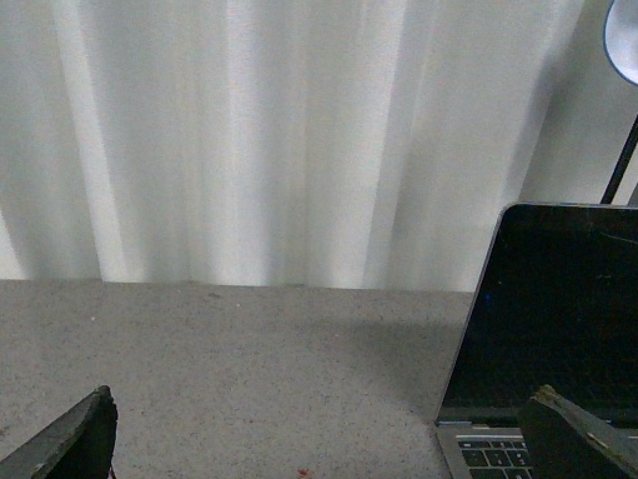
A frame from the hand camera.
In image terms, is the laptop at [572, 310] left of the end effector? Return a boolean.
false
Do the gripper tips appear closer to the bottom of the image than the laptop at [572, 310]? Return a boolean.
true
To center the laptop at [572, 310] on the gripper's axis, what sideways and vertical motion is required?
right 20.8 cm, down 11.7 cm
